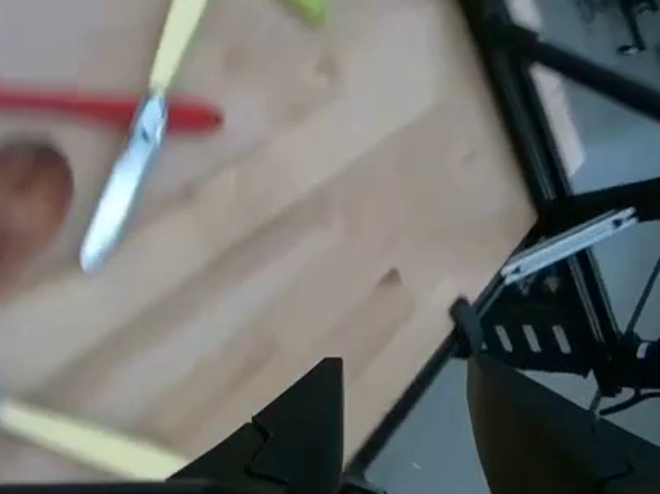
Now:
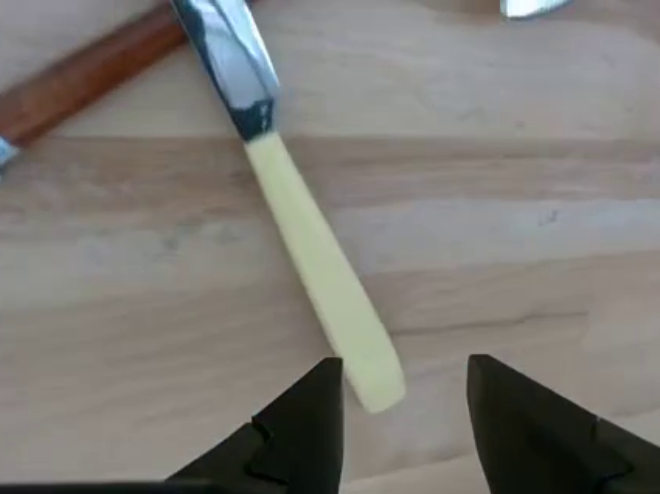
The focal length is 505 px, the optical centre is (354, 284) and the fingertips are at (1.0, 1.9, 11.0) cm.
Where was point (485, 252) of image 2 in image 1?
[186, 360]
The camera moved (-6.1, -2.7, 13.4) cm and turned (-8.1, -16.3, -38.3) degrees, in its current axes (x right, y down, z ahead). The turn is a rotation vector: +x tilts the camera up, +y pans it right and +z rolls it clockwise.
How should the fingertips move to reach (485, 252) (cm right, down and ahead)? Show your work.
Same point in image 1: (186, 360)
Lens distortion: small
Without the rotation = (186, 360) rotated by (8.1, 16.3, 38.3) degrees = (338, 222)
Disparity in x = 338 - 485 = -147 px
Pixels from centre = 338 - 354 = -16 px
Depth = (focal length * move right - pixels from centre * move ahead) / disparity = (505 * (-6.1) - (-16) * 13.4) / (-147) = (-3080.5 - (-214.4)) / (-147) = -2866.1 / (-147) = 19.5 cm
Right of the camera = (x - centre x) * depth / focal length = (485 - 354) * 19.5 / 505 = 5.1 cm
Down from the camera = (y - centre y) * depth / focal length = (252 - 284) * 19.5 / 505 = -1.2 cm
Offset = (right, down, depth) - fingertips = (5.1, -1.2, 19.5) - (1.0, 1.9, 11.0) = (4.1, -3.1, 8.5) cm
Between the fingers? no
